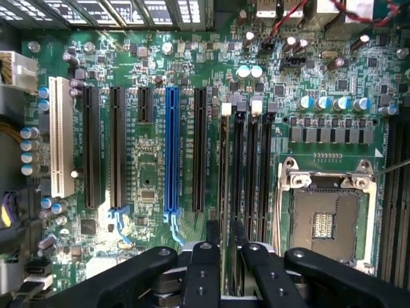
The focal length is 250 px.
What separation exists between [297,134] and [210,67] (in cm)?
7.9

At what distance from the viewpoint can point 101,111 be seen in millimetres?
188

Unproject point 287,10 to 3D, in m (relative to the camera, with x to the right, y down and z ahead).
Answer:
(0.055, -0.098, 0.166)

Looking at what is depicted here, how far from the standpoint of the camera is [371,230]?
0.191 m

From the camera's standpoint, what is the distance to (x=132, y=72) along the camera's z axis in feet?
0.608

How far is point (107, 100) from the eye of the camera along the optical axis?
18.7 cm

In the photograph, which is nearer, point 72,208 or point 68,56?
point 68,56

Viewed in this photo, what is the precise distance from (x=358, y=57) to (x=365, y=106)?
37 mm

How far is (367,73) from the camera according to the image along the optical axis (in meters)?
0.181

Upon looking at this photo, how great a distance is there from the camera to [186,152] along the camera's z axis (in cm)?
18.9

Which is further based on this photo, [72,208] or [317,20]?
[72,208]

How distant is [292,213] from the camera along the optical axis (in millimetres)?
190

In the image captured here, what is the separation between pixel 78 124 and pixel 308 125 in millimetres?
171

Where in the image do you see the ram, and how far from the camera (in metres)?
(223, 186), 0.188 metres

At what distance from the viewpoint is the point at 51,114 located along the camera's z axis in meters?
0.174

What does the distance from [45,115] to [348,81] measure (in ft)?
0.737

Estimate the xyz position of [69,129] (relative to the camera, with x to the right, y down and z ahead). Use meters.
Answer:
(-0.098, -0.020, 0.183)
